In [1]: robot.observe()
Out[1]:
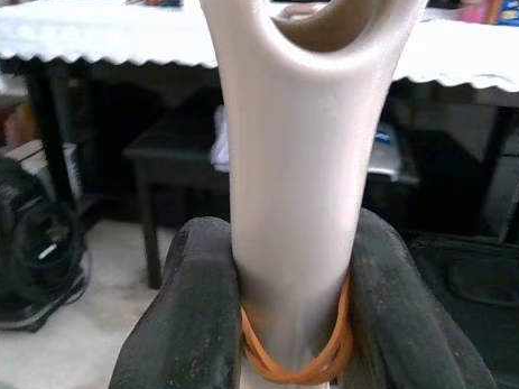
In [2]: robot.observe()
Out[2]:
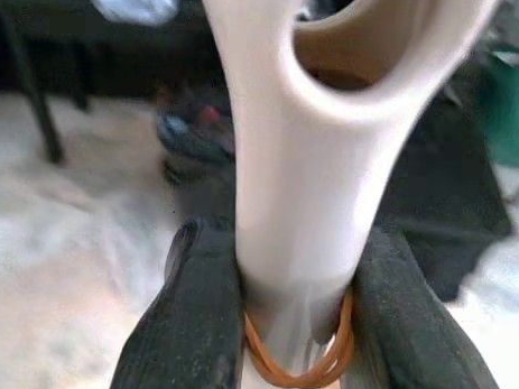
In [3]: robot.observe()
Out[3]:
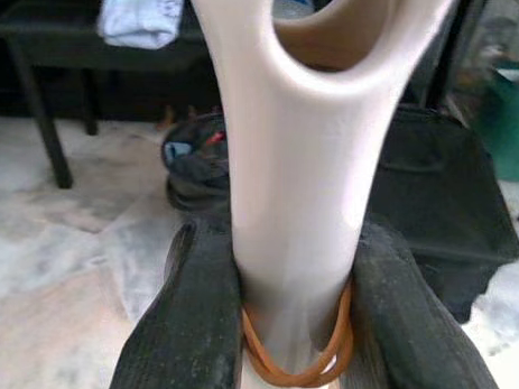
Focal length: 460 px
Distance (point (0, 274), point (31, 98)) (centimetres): 39
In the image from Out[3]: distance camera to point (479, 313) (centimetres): 98
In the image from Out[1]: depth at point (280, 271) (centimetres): 7
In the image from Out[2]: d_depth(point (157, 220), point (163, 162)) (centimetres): 15
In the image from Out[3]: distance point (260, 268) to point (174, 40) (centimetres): 88
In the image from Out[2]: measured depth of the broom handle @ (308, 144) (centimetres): 6
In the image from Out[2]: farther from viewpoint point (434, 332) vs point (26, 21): point (26, 21)
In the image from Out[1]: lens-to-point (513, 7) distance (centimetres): 97
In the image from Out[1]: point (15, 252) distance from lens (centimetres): 102
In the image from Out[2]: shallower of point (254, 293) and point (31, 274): point (254, 293)
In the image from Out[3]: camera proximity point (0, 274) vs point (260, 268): point (260, 268)
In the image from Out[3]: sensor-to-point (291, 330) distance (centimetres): 8
